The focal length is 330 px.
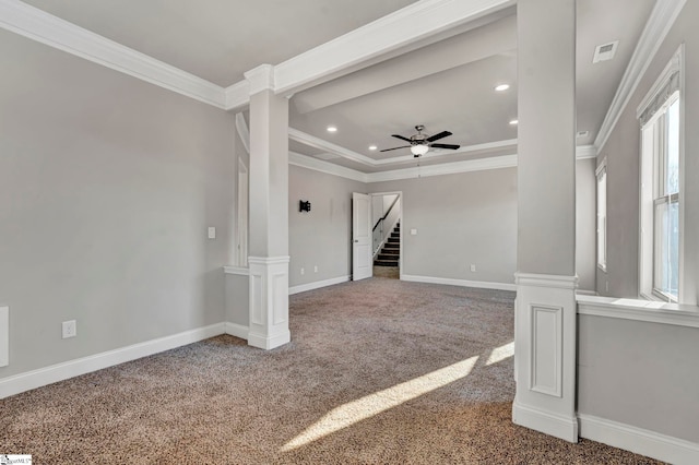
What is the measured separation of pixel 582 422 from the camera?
73.0 inches

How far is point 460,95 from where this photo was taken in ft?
12.1

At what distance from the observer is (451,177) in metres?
7.15

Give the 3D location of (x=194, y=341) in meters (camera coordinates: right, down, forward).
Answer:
(-1.62, 1.14, 3.46)

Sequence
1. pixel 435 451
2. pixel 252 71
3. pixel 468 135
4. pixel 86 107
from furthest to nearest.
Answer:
pixel 468 135 > pixel 252 71 > pixel 86 107 > pixel 435 451

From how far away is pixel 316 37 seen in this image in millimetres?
2705

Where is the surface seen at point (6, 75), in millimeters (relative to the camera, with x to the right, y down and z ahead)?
(-2423, -1105, 2320)

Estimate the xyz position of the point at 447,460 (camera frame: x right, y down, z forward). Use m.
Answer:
(0.50, 1.16, 1.67)

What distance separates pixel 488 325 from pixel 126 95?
15.1ft

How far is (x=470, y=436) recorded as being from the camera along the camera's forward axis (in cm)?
188

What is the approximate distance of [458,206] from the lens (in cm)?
709

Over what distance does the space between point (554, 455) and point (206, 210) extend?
354cm

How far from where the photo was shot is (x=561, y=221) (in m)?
1.86

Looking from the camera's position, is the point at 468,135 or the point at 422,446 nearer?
the point at 422,446

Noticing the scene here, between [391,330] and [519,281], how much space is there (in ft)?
7.13

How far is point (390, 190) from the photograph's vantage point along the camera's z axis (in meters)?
8.02

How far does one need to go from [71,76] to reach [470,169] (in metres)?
6.38

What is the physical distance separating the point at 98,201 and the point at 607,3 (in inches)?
161

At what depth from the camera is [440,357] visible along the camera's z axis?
3090 mm

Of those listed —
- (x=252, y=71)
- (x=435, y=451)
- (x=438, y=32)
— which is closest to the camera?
(x=435, y=451)

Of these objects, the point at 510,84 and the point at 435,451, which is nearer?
the point at 435,451

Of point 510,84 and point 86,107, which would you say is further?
point 510,84

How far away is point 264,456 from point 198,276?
7.52 feet
